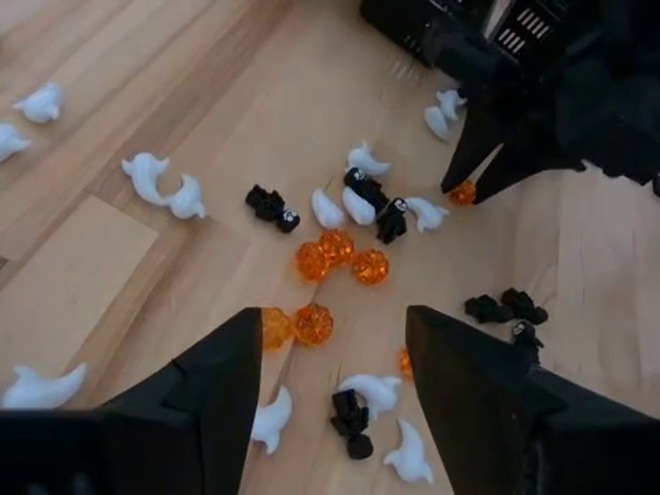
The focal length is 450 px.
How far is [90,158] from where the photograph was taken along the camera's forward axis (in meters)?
0.237

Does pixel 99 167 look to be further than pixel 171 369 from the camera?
Yes

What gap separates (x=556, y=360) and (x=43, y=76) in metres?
0.385

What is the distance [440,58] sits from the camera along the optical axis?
26.1 cm

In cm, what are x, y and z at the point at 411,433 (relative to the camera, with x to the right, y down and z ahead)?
(4.5, 10.4, 24.9)

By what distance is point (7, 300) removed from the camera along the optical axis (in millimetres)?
192

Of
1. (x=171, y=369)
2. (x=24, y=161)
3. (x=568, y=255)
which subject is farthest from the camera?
(x=568, y=255)

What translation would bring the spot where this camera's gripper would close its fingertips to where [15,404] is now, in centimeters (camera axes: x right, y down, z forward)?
(-13.1, 4.4, 6.1)

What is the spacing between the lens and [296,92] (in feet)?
1.078

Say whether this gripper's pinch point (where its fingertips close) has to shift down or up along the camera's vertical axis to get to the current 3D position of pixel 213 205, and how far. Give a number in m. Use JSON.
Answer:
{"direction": "up", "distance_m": 0.045}

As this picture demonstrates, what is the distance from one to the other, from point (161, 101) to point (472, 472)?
0.268m

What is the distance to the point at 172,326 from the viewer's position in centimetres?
22.0

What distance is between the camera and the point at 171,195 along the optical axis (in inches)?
9.70

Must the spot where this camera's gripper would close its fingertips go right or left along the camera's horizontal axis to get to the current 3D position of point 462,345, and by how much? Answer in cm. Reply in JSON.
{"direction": "right", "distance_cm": 2.2}

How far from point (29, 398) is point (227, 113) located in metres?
0.200

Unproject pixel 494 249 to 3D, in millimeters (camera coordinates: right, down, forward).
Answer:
(127, 2, 353)

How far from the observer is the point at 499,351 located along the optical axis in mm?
85

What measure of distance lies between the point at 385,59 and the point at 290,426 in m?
0.314

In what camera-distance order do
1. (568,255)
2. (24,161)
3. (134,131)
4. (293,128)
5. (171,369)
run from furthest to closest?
(568,255) > (293,128) > (134,131) > (24,161) > (171,369)

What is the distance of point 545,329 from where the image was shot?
0.342 m

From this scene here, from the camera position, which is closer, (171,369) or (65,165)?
(171,369)

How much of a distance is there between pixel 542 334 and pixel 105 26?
370mm

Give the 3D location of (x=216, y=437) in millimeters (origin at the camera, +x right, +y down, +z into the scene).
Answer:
(-19, 32, 73)

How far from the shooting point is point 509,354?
3.29 inches

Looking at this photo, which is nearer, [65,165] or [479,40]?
[65,165]

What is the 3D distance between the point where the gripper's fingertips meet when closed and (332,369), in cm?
14.8

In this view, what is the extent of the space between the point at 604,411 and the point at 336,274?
217 millimetres
